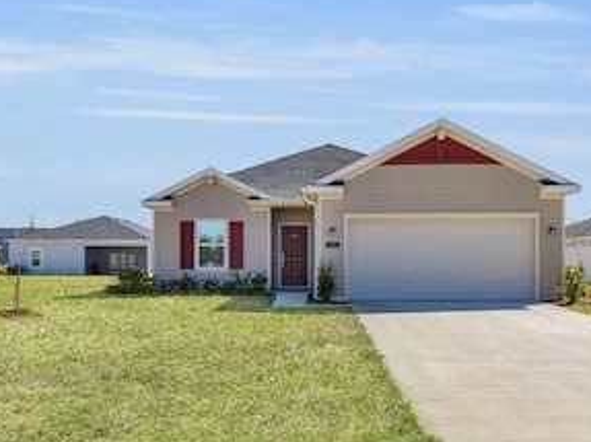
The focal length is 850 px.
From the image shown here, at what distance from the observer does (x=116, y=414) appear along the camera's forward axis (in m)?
7.94

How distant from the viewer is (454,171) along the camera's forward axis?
21.4 metres

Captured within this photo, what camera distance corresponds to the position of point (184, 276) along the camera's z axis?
26.6 metres

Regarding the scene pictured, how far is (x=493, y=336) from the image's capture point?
46.0ft

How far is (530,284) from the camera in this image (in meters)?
21.5

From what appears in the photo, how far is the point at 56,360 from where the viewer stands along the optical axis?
1122 cm

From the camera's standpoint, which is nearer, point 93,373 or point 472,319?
point 93,373

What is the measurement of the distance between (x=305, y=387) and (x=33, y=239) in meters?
48.0

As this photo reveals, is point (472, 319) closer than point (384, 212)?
Yes

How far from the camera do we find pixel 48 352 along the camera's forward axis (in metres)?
12.0

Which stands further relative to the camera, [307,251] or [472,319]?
[307,251]

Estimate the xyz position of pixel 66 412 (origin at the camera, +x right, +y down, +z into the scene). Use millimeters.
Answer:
(-2166, 1822, 8086)

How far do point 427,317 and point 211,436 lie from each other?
1090 centimetres

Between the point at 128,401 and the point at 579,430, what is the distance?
4.31m

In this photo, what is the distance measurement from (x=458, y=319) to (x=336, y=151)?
15.8 m

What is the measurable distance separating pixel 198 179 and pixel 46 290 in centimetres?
599

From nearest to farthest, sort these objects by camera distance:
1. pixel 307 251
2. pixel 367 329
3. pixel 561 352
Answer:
pixel 561 352
pixel 367 329
pixel 307 251

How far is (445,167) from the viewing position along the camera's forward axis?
21.5 metres

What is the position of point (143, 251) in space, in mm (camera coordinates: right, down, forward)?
(-9646, 1994, 54228)

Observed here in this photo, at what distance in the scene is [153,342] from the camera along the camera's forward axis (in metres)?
12.9

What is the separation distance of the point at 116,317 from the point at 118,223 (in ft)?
128

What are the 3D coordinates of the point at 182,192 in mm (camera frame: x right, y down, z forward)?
(-3527, -885, 26724)

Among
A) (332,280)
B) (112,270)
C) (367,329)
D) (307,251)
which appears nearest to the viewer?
(367,329)
